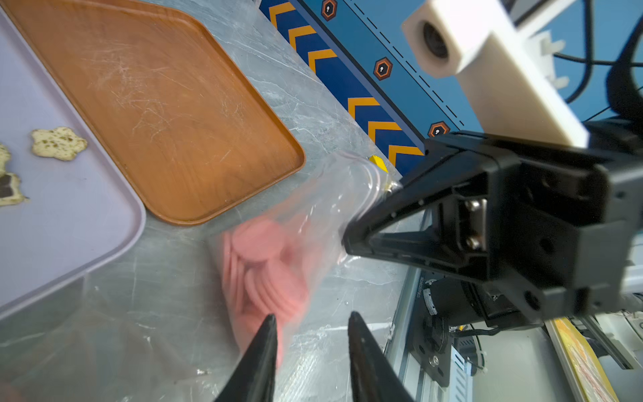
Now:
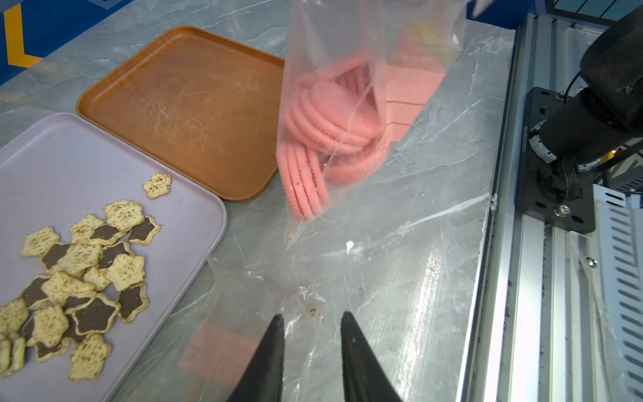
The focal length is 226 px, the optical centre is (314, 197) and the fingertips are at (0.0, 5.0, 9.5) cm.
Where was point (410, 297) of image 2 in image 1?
out of view
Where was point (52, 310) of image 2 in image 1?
out of view
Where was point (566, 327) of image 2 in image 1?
out of view
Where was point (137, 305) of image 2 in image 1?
out of view
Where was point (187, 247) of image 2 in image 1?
[49, 248]
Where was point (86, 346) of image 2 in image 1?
out of view
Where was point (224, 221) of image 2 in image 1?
[135, 238]
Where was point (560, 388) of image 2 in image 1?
out of view
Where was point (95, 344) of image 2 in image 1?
out of view
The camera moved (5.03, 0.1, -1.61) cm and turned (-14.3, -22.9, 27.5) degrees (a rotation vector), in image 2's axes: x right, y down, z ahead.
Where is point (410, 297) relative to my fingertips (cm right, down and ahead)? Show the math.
In image 1: out of view, so can't triangulate
Depth ≈ 21.3 cm
Right of the camera ≈ 9.1 cm
Down from the camera ≈ 8.9 cm
Offset = (right, down, depth) − fingertips = (9.1, 8.9, 21.3) − (0.0, 5.0, 9.5) = (9.1, 3.9, 11.8) cm
Would closing now pinch that exact spot? no
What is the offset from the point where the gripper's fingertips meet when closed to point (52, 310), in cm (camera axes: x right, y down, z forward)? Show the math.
In image 1: out of view, so can't triangulate
Depth ≈ 18.3 cm
Right of the camera ≈ -21.4 cm
Down from the camera ≈ 8.7 cm
Offset = (right, down, depth) − fingertips = (-21.4, 8.7, 18.3) − (0.0, 5.0, 9.5) = (-21.4, 3.7, 8.8) cm
Would closing now pinch that exact spot? no
